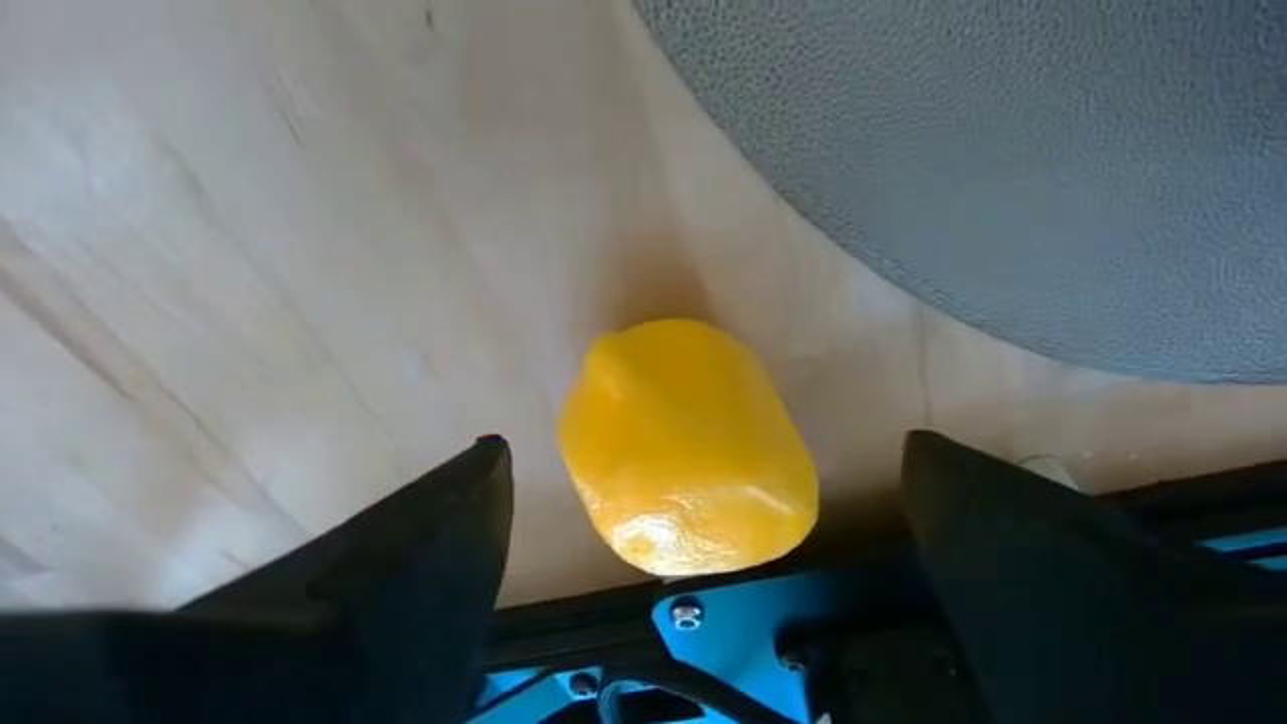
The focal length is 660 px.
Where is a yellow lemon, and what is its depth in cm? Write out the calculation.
Location: (688, 447)
Endpoints: (626, 328), (739, 571)
Size in the image = √((739 - 626)² + (571 - 328)²) = 268 px
Real size ≈ 5.5 cm
Distance from the camera = focal length · real size / size in the image = 660 · 5.5 / 268 = 13.5 cm
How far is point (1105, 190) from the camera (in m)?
0.131
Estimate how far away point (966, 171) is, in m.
0.129
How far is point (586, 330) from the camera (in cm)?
15.4
